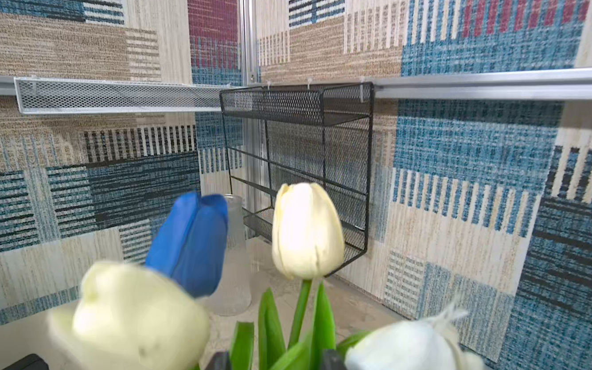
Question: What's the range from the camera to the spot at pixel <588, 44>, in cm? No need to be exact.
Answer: 36 centimetres or so.

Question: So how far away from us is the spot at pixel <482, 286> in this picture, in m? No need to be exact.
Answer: Looks like 0.48 metres.

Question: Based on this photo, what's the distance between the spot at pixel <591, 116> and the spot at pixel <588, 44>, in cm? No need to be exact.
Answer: 7 centimetres

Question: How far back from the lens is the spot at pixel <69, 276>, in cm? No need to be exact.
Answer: About 62 centimetres from the camera.

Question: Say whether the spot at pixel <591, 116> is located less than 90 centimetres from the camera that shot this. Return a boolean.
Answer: True

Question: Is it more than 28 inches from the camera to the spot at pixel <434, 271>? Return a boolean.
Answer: False

